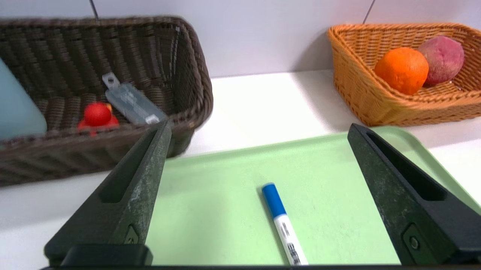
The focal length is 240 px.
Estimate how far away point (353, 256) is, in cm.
24.4
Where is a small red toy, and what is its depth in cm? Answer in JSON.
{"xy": [95, 115], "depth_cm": 28.1}
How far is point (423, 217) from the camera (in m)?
0.070
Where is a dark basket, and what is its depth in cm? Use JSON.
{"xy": [195, 93], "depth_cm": 25.3}
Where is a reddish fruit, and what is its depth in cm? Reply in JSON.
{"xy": [441, 59], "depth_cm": 38.7}
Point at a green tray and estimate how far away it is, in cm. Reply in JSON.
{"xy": [225, 168], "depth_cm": 29.8}
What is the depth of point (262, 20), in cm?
36.8
